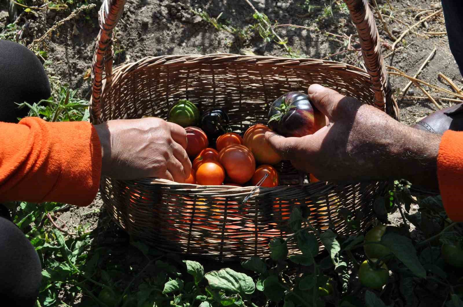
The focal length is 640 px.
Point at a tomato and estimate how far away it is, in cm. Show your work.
Pixel: (260, 144)
Opposite edges: (249, 127), (273, 163)
Apparent span = √((273 - 249)² + (163 - 127)²) = 43 px
Actual span ≈ 7.1 cm
Distance = focal length × actual span / apparent span = 640 × 7.1 / 43 = 105.7 cm
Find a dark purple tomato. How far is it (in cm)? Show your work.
Pixel: (295, 115)
Opposite edges: (269, 111), (325, 120)
Apparent span = √((325 - 269)² + (120 - 111)²) = 57 px
Actual span ≈ 8.1 cm
Distance = focal length × actual span / apparent span = 640 × 8.1 / 57 = 90.9 cm
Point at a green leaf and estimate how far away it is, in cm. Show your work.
Pixel: (230, 281)
Opposite edges: (205, 275), (255, 287)
Apparent span = √((255 - 205)² + (287 - 275)²) = 51 px
Actual span ≈ 6.8 cm
Distance = focal length × actual span / apparent span = 640 × 6.8 / 51 = 85.3 cm
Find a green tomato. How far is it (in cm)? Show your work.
Pixel: (376, 247)
Opposite edges: (376, 226), (376, 258)
Apparent span = 258 - 226 = 32 px
Actual span ≈ 4.4 cm
Distance = focal length × actual span / apparent span = 640 × 4.4 / 32 = 88.0 cm
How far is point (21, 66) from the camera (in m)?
0.981
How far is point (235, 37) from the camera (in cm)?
137.0
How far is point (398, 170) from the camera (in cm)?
81.8
